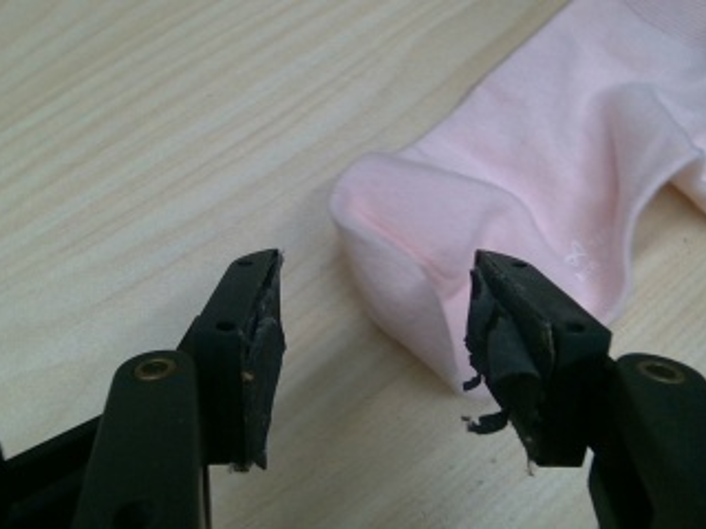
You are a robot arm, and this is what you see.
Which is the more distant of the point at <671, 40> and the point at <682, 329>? the point at <671, 40>
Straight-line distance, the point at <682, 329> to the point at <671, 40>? about 10.4 centimetres
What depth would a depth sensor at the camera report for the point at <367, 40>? about 16.6 centimetres
